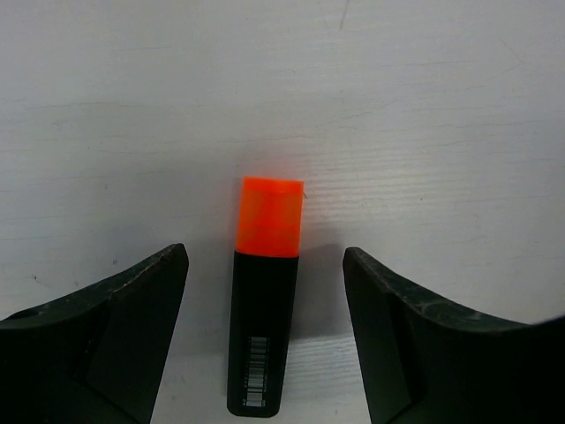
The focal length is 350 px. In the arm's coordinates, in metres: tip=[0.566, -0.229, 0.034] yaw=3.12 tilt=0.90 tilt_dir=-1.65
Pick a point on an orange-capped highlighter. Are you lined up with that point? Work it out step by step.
Orange-capped highlighter: pixel (267, 243)
Spot straight below the gripper: (263, 254)
Offset right in the image ~ 0.002 m
Offset up in the image ~ 0.006 m
Image right, in the arm's axes = (cos(yaw), sin(yaw)) = (cos(3.12), sin(3.12)) = (-1.000, 0.022)
Image up, in the arm's axes = (-sin(yaw), cos(yaw)) = (-0.022, -1.000)
Move = offset right * image right + offset up * image up = 0.002 * (-1.000, 0.022) + 0.006 * (-0.022, -1.000) = (-0.002, -0.006) m
Goal = tip + move = (0.566, -0.229) + (-0.002, -0.006) = (0.564, -0.235) m
Length of the move = sqrt((-0.002)**2 + (-0.006)**2) = 0.006 m
Lined up (within 0.02 m)? 0.006 < 0.02, so yes
